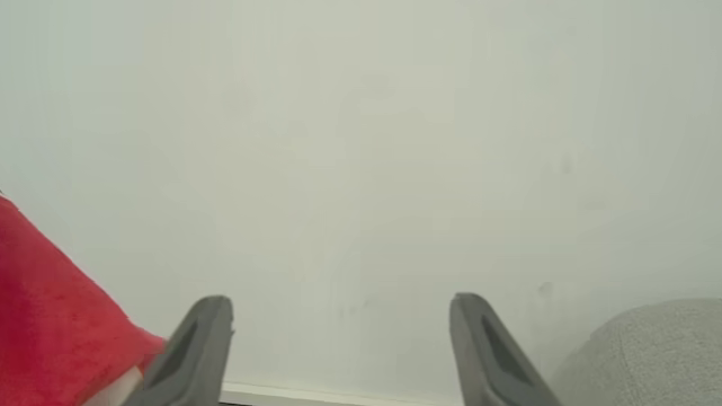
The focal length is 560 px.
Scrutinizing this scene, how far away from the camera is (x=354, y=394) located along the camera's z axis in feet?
2.152

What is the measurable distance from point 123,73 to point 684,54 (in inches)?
20.21

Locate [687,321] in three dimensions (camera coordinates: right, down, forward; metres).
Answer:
(0.230, 0.082, 0.374)

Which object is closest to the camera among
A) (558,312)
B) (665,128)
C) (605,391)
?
(605,391)

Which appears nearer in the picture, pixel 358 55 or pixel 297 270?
pixel 358 55

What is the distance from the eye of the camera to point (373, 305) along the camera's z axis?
608mm

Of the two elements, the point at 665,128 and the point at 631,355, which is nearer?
the point at 631,355

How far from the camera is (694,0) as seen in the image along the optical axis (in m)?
0.458

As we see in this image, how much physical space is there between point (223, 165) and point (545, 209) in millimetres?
328

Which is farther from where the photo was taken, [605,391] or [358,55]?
[358,55]

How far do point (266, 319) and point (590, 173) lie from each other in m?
0.385

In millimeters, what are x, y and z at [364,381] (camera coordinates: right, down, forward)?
(5, 215, 647)

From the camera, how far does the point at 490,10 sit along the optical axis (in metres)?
0.491

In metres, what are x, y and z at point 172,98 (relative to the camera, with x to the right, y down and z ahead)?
(-0.187, -0.103, 0.575)

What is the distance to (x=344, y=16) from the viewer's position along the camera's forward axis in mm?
516

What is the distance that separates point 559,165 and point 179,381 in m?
0.488

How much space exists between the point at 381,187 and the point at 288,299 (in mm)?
175

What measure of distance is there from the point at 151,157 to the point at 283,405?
0.333 m

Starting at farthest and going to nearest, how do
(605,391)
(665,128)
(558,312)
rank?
1. (558,312)
2. (665,128)
3. (605,391)

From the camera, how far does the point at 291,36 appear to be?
1.742ft

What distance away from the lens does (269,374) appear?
671 mm

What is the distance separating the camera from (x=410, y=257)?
22.85 inches

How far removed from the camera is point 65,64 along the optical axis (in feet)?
1.917
